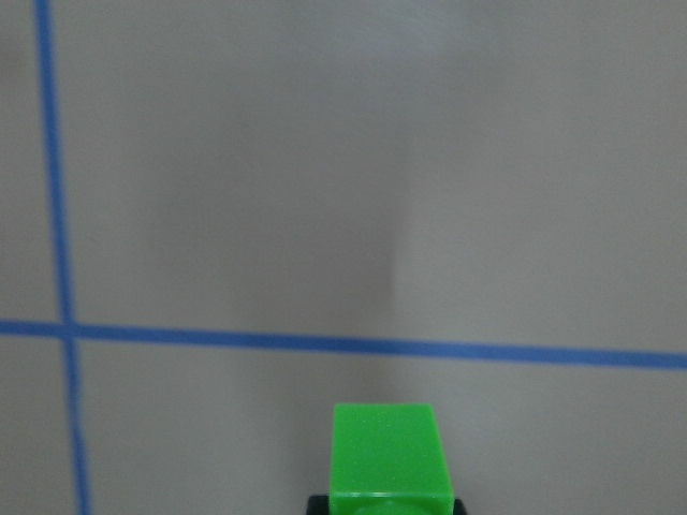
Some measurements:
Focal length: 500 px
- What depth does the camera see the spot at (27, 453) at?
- 32.4 centimetres
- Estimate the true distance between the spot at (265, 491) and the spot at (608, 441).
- 20.9 centimetres
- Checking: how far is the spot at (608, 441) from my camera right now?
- 29.0 centimetres
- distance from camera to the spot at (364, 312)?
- 29.1 centimetres
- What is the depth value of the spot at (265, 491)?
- 31.3 centimetres
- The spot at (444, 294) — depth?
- 28.5 centimetres
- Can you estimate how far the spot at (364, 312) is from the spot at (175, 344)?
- 11.8 centimetres
